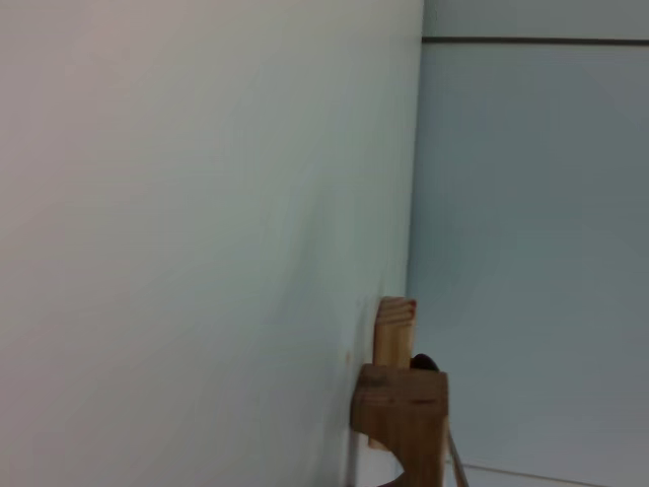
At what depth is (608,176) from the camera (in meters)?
0.435

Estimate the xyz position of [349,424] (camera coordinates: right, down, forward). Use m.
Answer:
(0.010, 0.056, 0.196)

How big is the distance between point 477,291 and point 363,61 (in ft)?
1.187

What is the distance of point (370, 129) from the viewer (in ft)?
0.651

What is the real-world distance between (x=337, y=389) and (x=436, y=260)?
34.5 cm

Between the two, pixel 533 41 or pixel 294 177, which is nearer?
pixel 294 177

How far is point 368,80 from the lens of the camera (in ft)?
0.605

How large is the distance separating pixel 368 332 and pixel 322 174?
119 mm

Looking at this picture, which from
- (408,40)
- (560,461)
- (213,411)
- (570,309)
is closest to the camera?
(213,411)

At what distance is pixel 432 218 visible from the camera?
48.5cm

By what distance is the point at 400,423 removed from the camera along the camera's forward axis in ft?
0.628

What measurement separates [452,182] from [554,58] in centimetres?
10.8

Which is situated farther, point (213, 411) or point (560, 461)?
point (560, 461)

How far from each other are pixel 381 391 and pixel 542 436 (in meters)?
0.406

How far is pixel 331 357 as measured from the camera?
0.510 feet

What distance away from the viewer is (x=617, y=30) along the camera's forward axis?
397 mm

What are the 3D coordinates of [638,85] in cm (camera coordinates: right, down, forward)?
(20.8, -10.4, 40.5)

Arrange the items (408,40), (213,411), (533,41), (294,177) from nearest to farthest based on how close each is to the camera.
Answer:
(213,411) → (294,177) → (408,40) → (533,41)

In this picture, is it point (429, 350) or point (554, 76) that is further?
point (429, 350)

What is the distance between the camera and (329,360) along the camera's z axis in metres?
0.152

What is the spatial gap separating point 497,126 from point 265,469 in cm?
38.6

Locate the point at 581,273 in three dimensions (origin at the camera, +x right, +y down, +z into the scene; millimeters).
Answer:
(199, 21, 471)

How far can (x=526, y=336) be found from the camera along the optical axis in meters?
0.507
